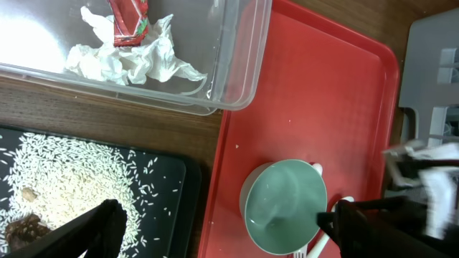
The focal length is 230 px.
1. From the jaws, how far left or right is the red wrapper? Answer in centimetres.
Left by 8.3 centimetres.
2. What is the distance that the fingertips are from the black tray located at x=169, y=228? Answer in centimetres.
21.6 centimetres.
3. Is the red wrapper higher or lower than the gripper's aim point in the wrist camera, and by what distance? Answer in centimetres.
Up by 6.1 centimetres.
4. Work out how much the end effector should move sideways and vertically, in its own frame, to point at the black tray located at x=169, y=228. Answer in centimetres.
Left by 7.3 centimetres, down by 15.8 centimetres.
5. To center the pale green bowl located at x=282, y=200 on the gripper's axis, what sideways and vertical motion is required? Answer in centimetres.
Right by 7.6 centimetres, down by 16.4 centimetres.
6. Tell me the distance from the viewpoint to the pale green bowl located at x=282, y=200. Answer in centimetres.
33.2 centimetres.
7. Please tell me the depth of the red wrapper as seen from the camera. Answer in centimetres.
21.0 centimetres.
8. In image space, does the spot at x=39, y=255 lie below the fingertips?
Yes.
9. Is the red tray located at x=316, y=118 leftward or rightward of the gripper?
Right.
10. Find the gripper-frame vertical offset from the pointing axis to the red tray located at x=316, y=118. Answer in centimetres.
Down by 6.8 centimetres.
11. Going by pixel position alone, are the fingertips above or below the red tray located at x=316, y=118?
Below.
